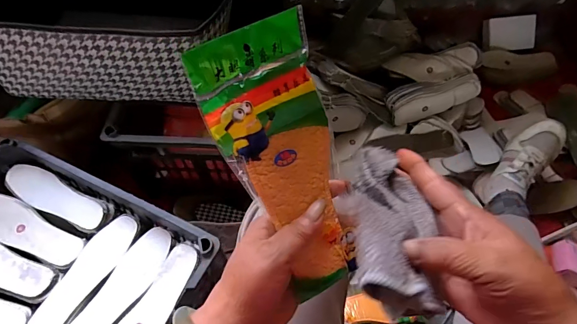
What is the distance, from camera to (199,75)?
0.239 metres

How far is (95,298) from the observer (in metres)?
0.593

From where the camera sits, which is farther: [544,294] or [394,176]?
[394,176]

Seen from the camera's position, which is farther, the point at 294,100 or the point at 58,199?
the point at 58,199

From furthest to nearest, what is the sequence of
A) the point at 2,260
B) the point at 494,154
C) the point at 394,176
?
the point at 494,154
the point at 2,260
the point at 394,176

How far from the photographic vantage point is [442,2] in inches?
44.85

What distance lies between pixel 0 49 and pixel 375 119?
808mm

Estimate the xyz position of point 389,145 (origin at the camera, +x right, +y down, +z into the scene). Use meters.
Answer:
(0.256, -0.042, 0.934)

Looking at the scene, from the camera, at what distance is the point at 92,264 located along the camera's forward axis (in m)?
0.622

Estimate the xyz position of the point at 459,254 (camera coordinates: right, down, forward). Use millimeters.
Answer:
(109, 59, 236)

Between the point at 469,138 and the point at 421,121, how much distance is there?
143mm

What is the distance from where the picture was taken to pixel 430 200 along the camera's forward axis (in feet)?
0.936

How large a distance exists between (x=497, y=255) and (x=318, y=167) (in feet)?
0.437

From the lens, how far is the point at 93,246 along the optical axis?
642 millimetres

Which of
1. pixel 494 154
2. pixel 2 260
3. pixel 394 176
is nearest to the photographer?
pixel 394 176

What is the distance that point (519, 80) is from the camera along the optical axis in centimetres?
114.0

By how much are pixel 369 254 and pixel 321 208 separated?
59 mm

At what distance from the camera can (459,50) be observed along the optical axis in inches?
39.34

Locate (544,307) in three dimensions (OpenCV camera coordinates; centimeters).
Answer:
(15.4, 8.7, 22.3)

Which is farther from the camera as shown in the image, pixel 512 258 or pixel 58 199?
pixel 58 199

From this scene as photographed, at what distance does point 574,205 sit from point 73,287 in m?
1.058

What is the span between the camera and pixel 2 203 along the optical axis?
0.681m

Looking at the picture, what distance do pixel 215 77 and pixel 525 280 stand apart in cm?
23.3
